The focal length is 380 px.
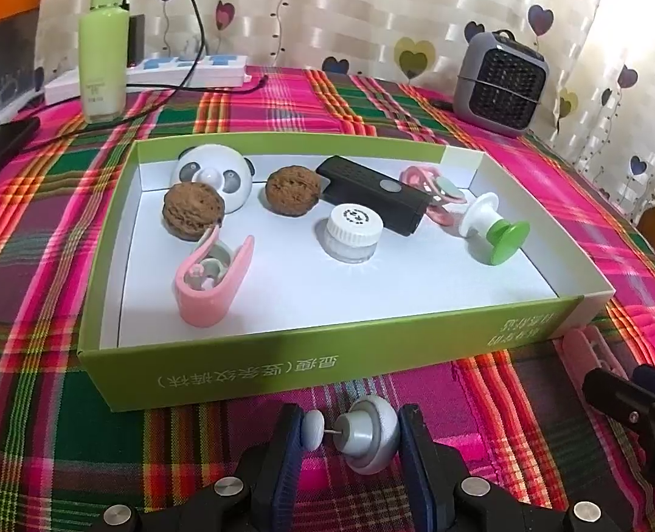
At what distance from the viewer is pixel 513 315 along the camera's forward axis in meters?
0.137

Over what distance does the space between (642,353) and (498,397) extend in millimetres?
141

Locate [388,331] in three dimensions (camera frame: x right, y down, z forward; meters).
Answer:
(0.020, 0.021, 0.118)

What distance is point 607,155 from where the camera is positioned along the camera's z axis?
2.394 ft

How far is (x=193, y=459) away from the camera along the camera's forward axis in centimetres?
10.6

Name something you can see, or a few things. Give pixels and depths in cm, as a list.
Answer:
- black case (375, 196): 20.4 cm
- panda-faced case (217, 174): 18.8 cm
- power strip (193, 71): 36.5 cm
- green-and-white stopper (497, 229): 19.4 cm
- green-walled box (253, 372): 11.2 cm
- green bottle (104, 47): 24.6 cm

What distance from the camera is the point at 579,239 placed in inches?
10.76

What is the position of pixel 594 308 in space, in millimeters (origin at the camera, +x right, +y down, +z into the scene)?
(144, 18, 164)

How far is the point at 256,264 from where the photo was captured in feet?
0.577

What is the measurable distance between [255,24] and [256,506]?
577 millimetres

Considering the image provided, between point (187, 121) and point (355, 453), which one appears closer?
point (355, 453)

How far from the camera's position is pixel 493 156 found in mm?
367

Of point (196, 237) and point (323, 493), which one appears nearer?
point (323, 493)

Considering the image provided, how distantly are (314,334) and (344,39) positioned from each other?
1.784ft

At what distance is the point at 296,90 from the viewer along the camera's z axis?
1.338 feet

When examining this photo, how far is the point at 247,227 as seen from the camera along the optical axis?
19.5cm

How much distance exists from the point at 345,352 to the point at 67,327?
0.119 m

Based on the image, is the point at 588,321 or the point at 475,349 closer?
the point at 475,349
